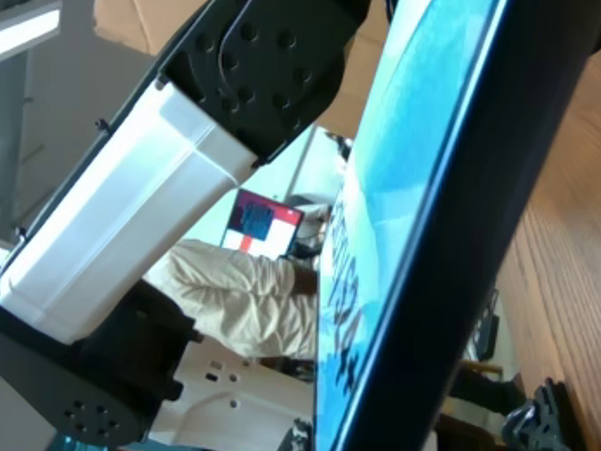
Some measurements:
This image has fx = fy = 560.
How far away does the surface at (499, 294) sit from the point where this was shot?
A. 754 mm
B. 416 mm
A. 754 mm
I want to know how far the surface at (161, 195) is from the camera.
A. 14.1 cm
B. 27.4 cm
B. 27.4 cm
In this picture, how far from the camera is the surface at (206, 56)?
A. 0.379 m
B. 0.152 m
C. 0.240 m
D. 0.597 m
C. 0.240 m
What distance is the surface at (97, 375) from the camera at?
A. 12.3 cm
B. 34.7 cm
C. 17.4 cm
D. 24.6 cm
B. 34.7 cm
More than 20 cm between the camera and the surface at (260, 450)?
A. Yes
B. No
A. Yes
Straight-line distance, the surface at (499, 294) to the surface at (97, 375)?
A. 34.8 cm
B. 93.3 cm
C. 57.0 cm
C. 57.0 cm
